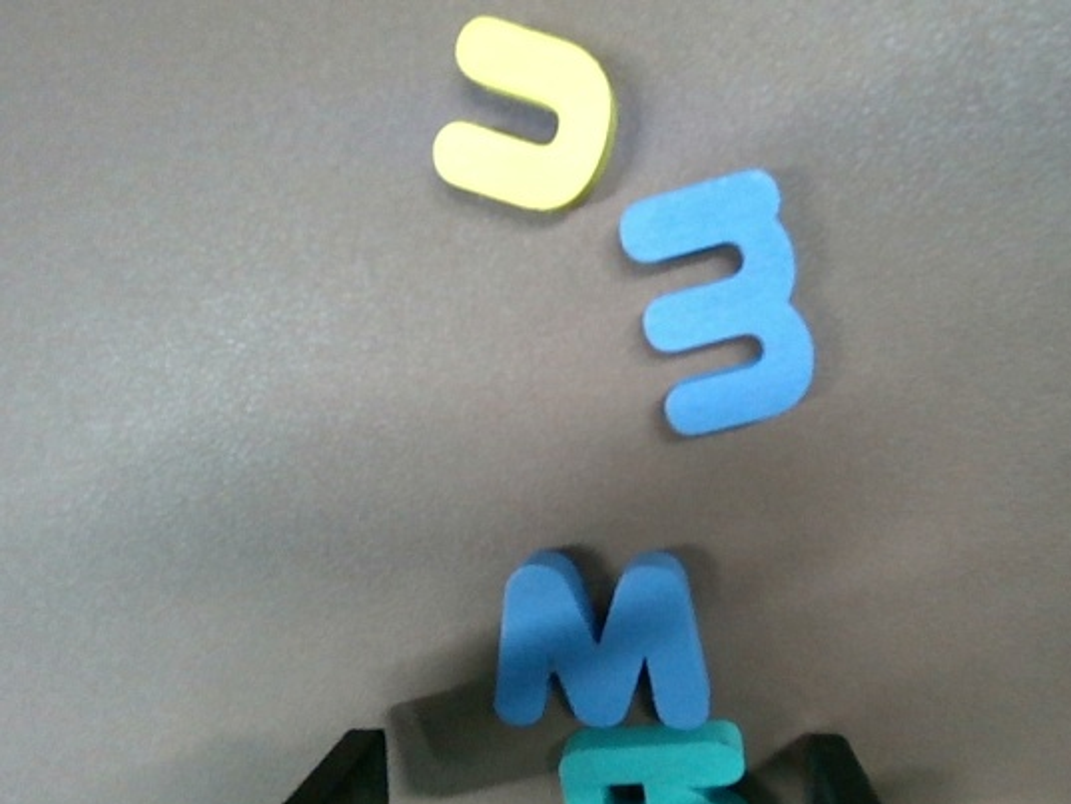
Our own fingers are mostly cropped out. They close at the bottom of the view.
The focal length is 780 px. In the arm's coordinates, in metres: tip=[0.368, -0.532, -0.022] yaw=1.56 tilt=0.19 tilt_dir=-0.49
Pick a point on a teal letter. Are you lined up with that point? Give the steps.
Teal letter: at (657, 791)
Spot straight below the gripper: (595, 779)
Error right in the picture ≈ 0.015 m
Error up in the picture ≈ 0.012 m
Picture right, in the arm's axes = (cos(yaw), sin(yaw)) = (cos(1.56), sin(1.56)) = (0.011, 1.000)
Picture up, in the arm's axes = (-sin(yaw), cos(yaw)) = (-1.000, 0.011)
Move = error right × picture right + error up × picture up = 0.015 × (0.011, 1.000) + 0.012 × (-1.000, 0.011) = (-0.012, 0.015) m
New position = tip + move = (0.368, -0.532) + (-0.012, 0.015) = (0.356, -0.517) m
Distance to move = √((-0.012)² + 0.015²) = 0.019 m
Lined up (within 0.02 m)? 0.019 < 0.02, so yes
